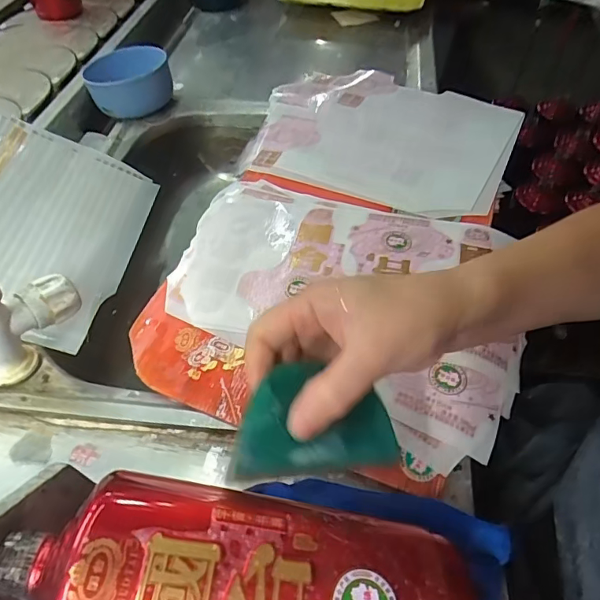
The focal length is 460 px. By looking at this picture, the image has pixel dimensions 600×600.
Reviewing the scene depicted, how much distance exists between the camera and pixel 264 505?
216mm

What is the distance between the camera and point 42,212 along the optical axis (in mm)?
461

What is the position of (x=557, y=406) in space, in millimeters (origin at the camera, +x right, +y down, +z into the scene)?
(259, 107, 458)

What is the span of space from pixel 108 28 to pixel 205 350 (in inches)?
21.25

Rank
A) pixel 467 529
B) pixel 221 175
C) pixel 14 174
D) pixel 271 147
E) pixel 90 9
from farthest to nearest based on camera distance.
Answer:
pixel 90 9 > pixel 221 175 > pixel 271 147 > pixel 14 174 > pixel 467 529

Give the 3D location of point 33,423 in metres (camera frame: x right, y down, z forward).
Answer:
(-0.203, 0.094, 0.347)

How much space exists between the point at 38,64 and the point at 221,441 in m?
0.54

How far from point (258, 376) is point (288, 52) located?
21.14 inches

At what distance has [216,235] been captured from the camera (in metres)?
0.44

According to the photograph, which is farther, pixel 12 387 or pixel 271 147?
pixel 271 147

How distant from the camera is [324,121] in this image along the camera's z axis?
54.1 cm

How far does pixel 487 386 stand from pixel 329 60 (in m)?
0.52

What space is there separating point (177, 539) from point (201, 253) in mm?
292

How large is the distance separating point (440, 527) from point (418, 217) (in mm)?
291

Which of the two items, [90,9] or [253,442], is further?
[90,9]

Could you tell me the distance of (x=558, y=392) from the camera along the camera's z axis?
47.1 centimetres

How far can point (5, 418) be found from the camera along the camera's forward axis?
1.141 feet

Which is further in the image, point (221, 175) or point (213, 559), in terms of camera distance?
point (221, 175)

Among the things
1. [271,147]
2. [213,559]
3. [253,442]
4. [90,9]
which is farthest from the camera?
[90,9]

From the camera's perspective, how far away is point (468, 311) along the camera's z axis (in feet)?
0.83

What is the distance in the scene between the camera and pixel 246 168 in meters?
0.52

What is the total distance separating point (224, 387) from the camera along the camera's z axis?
351 mm

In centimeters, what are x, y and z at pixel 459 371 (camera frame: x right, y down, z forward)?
(12.1, 5.4, 34.7)
